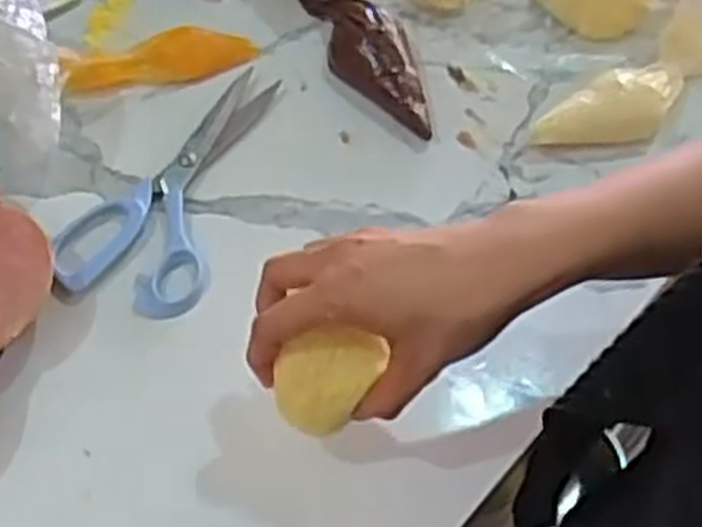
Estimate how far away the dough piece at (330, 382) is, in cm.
45.4
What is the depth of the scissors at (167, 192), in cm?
59.8
